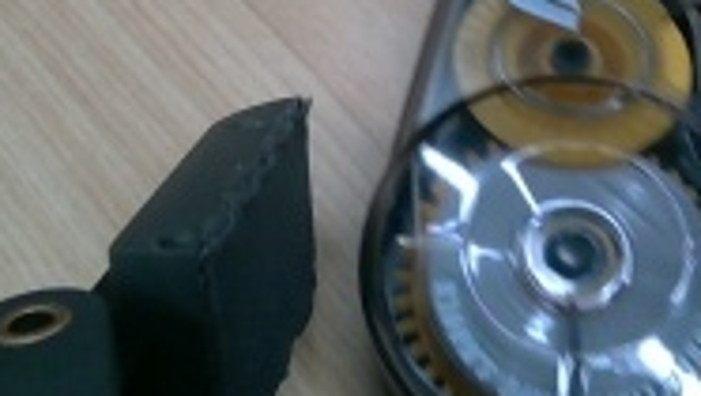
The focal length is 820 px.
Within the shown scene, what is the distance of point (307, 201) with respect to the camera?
0.300 feet

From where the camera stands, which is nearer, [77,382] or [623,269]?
[77,382]

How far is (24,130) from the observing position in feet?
0.414

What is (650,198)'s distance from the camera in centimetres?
8.5

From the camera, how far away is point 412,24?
0.125m

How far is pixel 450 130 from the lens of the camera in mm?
102

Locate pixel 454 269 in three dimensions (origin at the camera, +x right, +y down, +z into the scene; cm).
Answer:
(1.2, 0.8, 9.6)

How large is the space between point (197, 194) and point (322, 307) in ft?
0.124

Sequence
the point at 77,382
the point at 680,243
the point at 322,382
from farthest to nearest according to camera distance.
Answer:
the point at 322,382
the point at 680,243
the point at 77,382

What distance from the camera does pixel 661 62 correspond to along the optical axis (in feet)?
0.339

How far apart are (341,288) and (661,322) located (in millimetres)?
41

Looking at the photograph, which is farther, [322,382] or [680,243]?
[322,382]

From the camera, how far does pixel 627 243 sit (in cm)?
9.2

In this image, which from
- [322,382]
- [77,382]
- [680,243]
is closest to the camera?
[77,382]

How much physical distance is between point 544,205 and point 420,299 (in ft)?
0.060

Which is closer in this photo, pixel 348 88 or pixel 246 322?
pixel 246 322

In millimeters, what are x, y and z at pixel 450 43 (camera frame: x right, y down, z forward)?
(14, -21, 108)

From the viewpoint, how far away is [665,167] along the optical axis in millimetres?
83

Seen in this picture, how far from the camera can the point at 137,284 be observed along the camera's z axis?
0.068m

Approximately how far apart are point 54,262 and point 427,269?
0.052 m

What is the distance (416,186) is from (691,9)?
0.157 ft

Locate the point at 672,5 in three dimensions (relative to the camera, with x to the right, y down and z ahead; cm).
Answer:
(4.5, -2.7, 10.8)

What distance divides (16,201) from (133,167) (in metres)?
0.016
